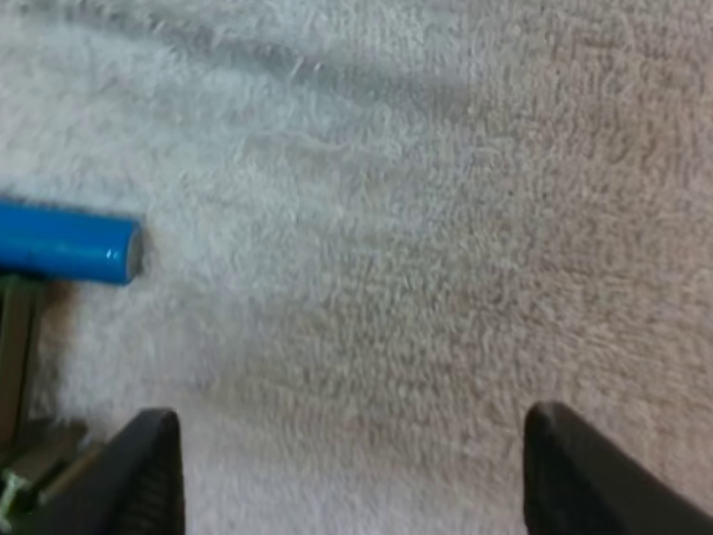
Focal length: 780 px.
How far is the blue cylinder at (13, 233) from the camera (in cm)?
20.6
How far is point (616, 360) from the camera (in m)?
0.212
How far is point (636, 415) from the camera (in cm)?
21.3
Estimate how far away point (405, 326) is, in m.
0.213
